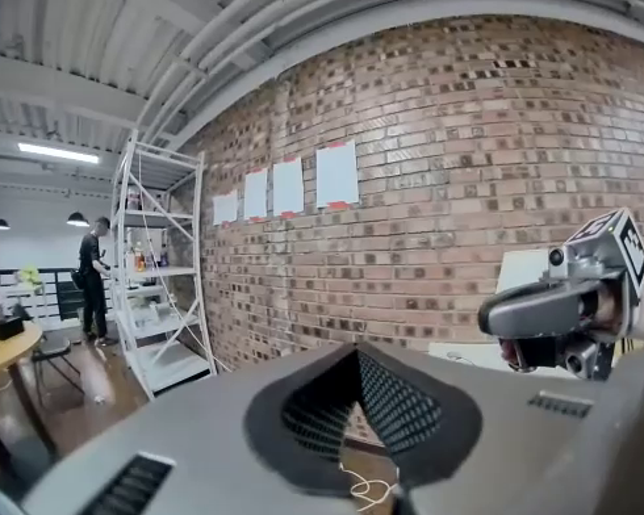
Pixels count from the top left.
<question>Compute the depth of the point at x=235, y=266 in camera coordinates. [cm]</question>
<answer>approx. 126.6 cm</answer>
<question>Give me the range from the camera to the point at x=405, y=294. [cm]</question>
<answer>approx. 72.9 cm</answer>
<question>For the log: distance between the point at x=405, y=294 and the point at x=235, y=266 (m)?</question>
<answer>approx. 1.040 m</answer>
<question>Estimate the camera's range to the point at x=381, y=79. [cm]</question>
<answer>approx. 70.7 cm</answer>
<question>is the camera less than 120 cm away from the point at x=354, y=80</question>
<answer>yes</answer>
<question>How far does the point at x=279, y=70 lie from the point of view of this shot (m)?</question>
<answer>approx. 1.046 m</answer>
